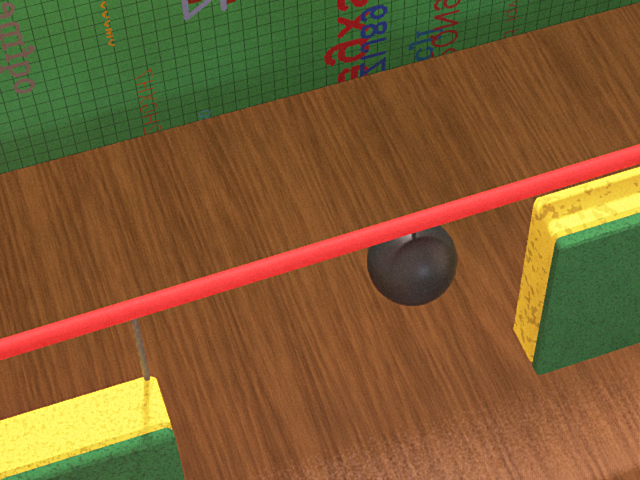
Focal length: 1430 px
Question: Any idea how wide the ball at 414,266 is? No need to be exact.
Answer: about 3 centimetres

